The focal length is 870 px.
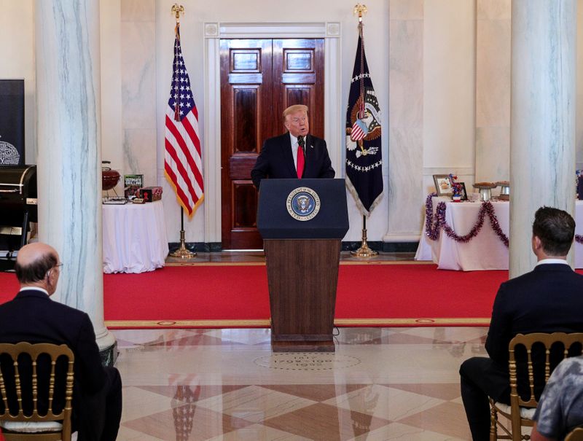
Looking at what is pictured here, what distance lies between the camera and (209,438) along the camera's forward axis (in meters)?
4.39

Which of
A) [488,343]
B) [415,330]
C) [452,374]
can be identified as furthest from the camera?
[415,330]

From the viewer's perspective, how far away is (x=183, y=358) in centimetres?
606

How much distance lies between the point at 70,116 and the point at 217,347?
2173mm

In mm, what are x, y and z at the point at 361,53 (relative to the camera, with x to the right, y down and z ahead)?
(920, -2183, 11344)

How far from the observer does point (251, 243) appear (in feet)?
39.4

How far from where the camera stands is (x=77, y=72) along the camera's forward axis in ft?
16.7

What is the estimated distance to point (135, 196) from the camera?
10.4 metres

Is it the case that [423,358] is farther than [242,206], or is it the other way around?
[242,206]

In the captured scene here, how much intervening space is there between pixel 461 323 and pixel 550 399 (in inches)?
195

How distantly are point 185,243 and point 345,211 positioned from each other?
6.05 metres

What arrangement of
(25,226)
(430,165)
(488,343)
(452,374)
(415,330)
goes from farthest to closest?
(430,165) → (25,226) → (415,330) → (452,374) → (488,343)

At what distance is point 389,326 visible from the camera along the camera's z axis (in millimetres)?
7074

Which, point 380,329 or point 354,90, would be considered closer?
point 380,329

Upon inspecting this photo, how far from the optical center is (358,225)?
39.2 feet

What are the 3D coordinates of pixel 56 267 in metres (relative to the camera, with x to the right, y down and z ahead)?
(-0.88, 0.18, 3.26)

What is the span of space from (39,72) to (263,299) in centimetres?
373

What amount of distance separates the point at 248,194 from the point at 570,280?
28.8 ft

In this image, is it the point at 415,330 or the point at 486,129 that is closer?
the point at 415,330

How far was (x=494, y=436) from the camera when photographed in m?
3.55

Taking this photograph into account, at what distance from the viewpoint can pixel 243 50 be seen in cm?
1172

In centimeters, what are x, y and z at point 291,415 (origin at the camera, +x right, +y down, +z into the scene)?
(0, 107, 476)

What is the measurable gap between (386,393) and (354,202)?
672cm
